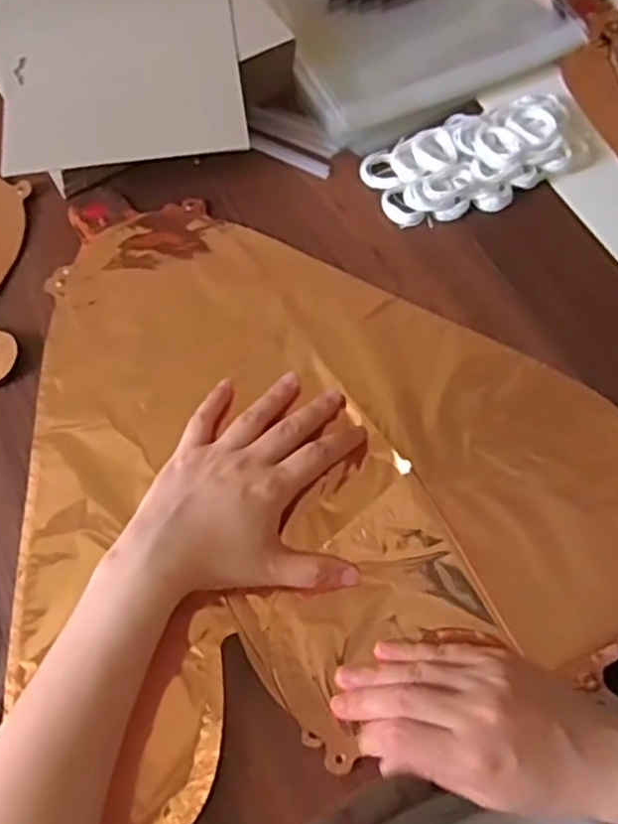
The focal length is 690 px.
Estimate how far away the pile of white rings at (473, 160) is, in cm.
49.2
